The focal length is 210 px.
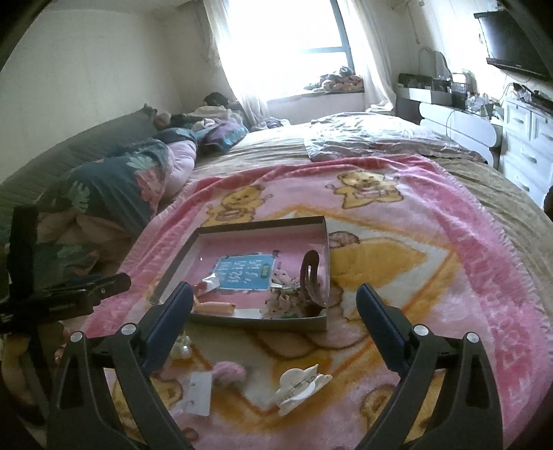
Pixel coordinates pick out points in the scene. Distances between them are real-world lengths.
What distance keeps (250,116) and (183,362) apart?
2.681 m

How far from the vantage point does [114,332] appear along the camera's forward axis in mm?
308

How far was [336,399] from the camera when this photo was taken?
174 millimetres

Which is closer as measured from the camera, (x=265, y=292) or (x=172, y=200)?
(x=265, y=292)

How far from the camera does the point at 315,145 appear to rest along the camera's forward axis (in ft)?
3.061

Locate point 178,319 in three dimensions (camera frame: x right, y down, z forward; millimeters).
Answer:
(-49, 47, 93)

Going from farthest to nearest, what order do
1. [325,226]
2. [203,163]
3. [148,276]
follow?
[203,163] > [148,276] > [325,226]

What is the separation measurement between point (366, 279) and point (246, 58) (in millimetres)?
2955

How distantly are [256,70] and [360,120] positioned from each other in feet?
6.048

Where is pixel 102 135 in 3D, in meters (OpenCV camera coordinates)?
(-1.411, -0.750, 1.186)

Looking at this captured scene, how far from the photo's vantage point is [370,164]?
2.069 feet

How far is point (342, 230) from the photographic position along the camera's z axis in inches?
16.56

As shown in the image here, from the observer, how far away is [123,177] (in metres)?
0.518

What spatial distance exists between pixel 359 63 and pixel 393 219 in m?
2.939

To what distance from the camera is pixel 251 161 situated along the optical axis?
0.982 meters

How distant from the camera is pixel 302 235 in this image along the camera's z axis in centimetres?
43.2

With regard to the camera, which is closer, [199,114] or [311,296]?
[311,296]
